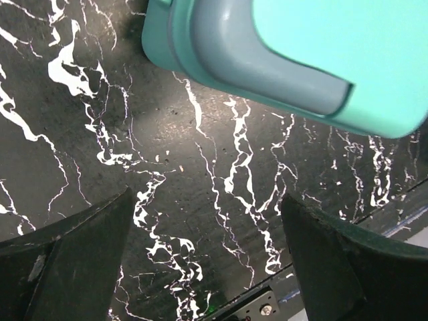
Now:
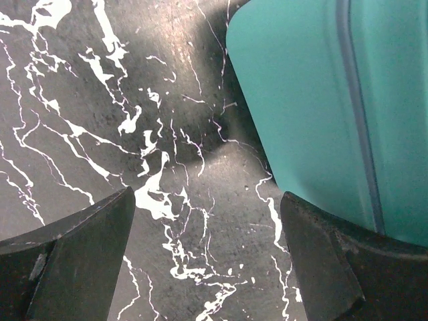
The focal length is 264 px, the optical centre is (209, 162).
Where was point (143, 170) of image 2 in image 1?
[54, 39]
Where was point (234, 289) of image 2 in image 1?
[164, 178]
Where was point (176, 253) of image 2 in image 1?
[101, 135]
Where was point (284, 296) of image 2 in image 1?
[214, 187]
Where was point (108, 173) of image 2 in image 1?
[15, 39]
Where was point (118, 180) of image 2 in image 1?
[28, 49]
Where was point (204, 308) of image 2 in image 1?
[137, 199]
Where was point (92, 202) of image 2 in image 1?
[3, 73]
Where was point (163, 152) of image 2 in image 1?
[73, 21]
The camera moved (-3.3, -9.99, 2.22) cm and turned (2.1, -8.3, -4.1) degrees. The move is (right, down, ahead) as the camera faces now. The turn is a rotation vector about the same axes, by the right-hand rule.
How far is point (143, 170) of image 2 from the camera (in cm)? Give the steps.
Match in image 1: (54, 39)
Lens distortion: small
With the camera's turn undone = (54, 39) rotated by (-2.1, 8.3, 4.1) degrees = (111, 50)
Shift in y = 50 - 170 = -120 px
Pixels from centre = 50 - 162 = -112 px
Depth = (focal length * move down - pixels from centre * move ahead) / shift = (264 * (-9.99) - (-112) * 2.22) / (-120) = (-2637.36 - (-248.64)) / (-120) = -2388.72 / (-120) = 19.9 cm
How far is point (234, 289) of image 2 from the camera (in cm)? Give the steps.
Match in image 1: (164, 178)
Lens distortion: small
With the camera's turn undone = (164, 178) rotated by (-2.1, 8.3, 4.1) degrees = (201, 186)
Shift in y = 186 - 289 = -103 px
Pixels from centre = 186 - 162 = 24 px
Depth = (focal length * move down - pixels from centre * move ahead) / shift = (264 * (-9.99) - 24 * 2.22) / (-103) = (-2637.36 - 53.28) / (-103) = -2690.64 / (-103) = 26.1 cm
